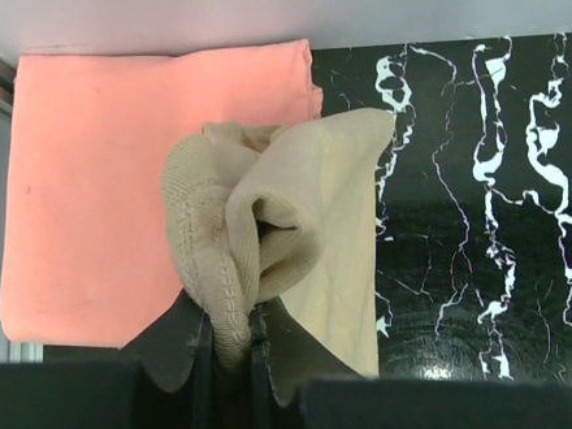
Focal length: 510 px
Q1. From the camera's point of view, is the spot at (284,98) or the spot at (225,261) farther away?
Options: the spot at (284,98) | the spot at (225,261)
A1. the spot at (284,98)

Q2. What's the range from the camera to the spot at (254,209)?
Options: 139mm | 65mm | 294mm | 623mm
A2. 139mm

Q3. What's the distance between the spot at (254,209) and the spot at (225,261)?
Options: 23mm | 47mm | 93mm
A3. 23mm

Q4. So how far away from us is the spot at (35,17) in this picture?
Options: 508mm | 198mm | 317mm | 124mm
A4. 317mm

